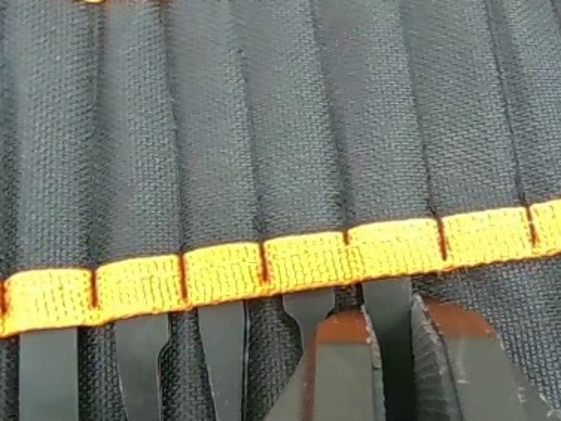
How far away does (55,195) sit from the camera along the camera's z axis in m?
0.112

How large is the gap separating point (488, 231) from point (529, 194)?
0.037 feet

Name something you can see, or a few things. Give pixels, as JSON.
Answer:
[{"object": "tweezer", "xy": [395, 399]}]

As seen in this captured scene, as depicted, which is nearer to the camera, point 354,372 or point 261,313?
point 354,372

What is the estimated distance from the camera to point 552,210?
0.104 metres

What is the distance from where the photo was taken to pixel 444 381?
6.9 centimetres

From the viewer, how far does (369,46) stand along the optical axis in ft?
0.393

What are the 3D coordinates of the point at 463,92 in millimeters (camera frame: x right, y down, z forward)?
(36, -23, 115)

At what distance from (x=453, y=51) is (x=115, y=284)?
3.14 inches

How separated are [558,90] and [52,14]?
0.103m

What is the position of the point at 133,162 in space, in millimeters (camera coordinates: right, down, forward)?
(-27, -9, 114)

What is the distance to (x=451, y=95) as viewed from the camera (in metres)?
0.115

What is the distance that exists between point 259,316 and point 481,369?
45 millimetres

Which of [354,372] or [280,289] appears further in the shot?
[280,289]

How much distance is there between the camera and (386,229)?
0.105 m

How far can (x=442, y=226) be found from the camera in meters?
0.105

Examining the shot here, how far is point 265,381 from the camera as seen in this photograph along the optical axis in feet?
0.317
